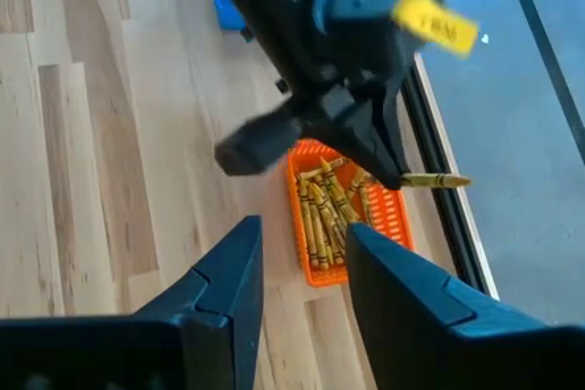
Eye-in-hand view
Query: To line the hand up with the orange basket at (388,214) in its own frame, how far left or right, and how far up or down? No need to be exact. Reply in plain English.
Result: Go 0.11 metres right and 0.15 metres down.
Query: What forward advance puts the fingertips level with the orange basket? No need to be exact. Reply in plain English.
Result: Around 0.31 metres forward.
